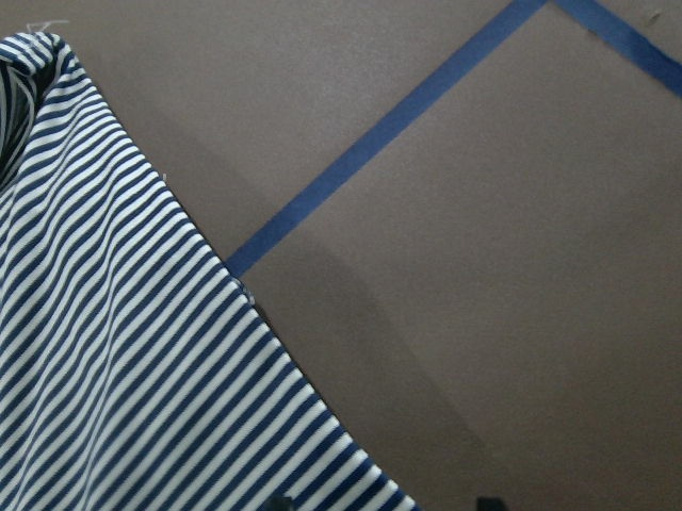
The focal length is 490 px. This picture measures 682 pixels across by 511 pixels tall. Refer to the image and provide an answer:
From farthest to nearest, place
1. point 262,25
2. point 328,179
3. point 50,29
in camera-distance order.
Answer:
point 50,29, point 262,25, point 328,179

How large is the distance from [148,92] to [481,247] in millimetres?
170

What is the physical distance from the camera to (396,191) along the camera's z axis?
0.19 m

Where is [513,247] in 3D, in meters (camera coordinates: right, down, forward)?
(0.059, -0.002, 0.171)

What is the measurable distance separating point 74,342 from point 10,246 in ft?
0.17

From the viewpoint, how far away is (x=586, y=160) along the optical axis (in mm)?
170

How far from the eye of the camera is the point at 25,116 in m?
0.21

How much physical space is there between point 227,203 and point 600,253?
0.468 ft

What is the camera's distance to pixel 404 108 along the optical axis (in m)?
0.19

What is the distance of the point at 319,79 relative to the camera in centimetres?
20.8

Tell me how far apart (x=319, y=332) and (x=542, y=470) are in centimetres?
8.7

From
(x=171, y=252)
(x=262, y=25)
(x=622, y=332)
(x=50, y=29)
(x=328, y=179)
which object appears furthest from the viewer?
(x=50, y=29)

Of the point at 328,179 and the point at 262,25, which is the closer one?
the point at 328,179

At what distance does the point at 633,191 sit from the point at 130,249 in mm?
177

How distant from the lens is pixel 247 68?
220 millimetres

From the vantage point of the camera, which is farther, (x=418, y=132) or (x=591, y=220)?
(x=418, y=132)

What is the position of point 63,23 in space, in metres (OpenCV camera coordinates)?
(-0.149, -0.123, 0.262)

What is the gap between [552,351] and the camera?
0.16 meters

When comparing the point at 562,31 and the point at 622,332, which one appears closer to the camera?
the point at 622,332

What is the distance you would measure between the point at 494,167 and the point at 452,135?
0.02m

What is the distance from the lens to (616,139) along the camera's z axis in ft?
0.55

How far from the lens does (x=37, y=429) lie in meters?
0.18

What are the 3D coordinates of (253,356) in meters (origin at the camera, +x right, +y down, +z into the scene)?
(-0.029, 0.034, 0.162)
